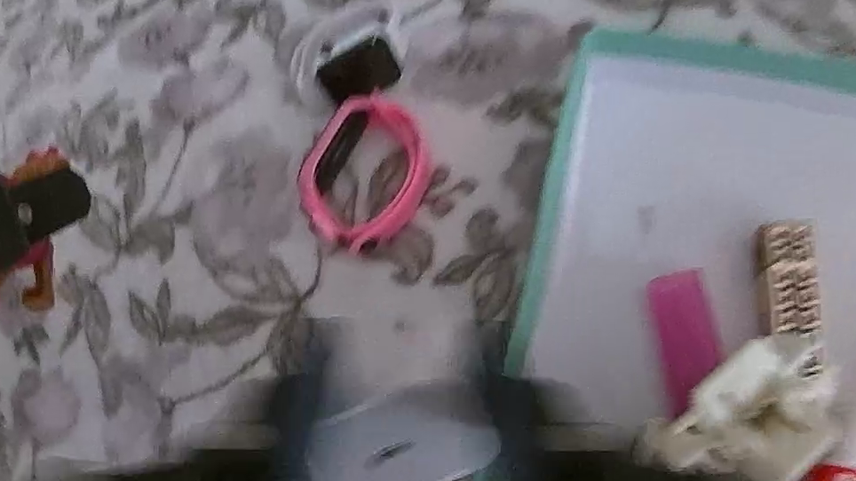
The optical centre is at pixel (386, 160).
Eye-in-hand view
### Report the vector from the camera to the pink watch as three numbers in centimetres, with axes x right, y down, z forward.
[-1.6, -3.3, 22.9]

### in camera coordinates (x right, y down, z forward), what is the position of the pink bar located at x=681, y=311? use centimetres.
[9.1, 3.9, 15.7]

